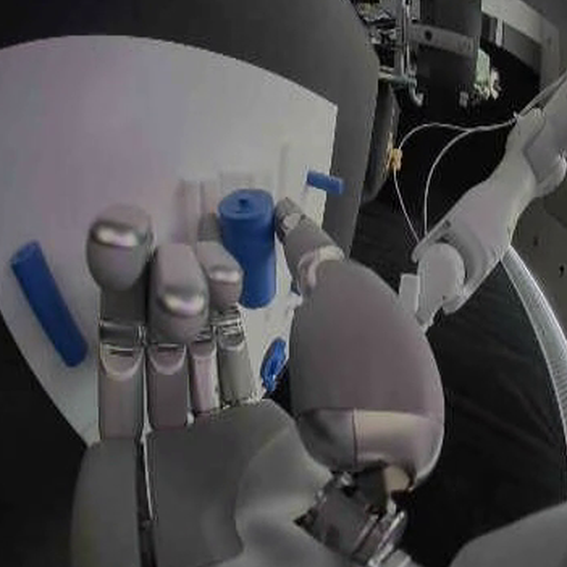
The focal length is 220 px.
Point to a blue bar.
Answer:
(46, 302)

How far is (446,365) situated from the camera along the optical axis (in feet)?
3.212

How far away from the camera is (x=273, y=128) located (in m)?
0.177

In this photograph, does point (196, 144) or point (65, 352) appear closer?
point (65, 352)

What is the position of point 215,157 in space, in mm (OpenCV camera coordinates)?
(-45, -69, 133)

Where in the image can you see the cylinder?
(249, 243)

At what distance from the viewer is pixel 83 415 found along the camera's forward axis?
90 mm

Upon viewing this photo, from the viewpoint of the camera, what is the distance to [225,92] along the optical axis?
12.1 cm

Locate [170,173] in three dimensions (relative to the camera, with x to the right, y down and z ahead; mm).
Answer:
(-64, -51, 108)

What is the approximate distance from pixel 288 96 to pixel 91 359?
9.33 inches

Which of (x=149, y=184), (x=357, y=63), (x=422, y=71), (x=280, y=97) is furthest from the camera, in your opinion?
(x=422, y=71)

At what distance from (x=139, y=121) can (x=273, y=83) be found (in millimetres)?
127

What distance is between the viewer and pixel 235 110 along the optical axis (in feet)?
0.439

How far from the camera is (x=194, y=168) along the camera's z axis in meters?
0.122

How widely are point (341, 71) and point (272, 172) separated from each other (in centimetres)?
23.0

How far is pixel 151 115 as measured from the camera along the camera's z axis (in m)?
0.086

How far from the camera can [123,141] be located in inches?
3.07

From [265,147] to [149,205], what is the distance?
112mm

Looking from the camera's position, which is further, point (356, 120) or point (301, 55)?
point (356, 120)
